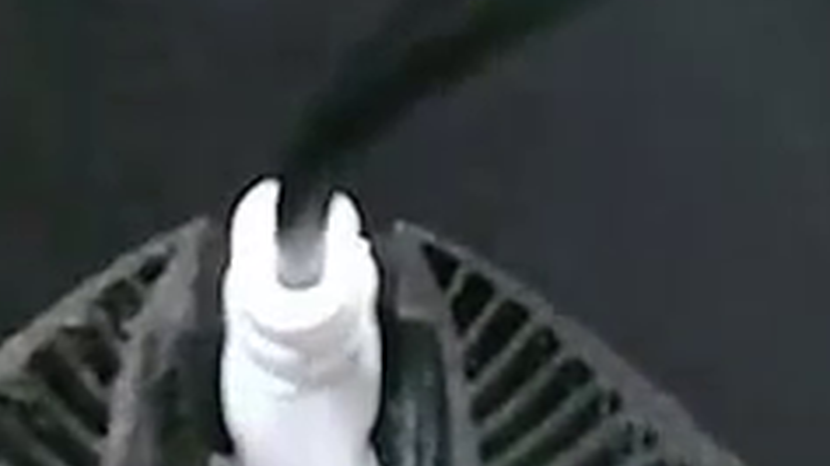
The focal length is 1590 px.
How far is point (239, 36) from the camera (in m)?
0.241
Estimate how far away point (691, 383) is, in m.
0.242
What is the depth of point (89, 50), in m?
0.236
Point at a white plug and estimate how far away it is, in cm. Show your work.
Pixel: (306, 422)
Edges: (222, 367), (379, 367)
Span in pixels = 379 - 222 = 157 px
True span ≈ 1.2 cm
Depth = focal length · true span / span in pixels = 1590 · 1.2 / 157 = 12.2 cm
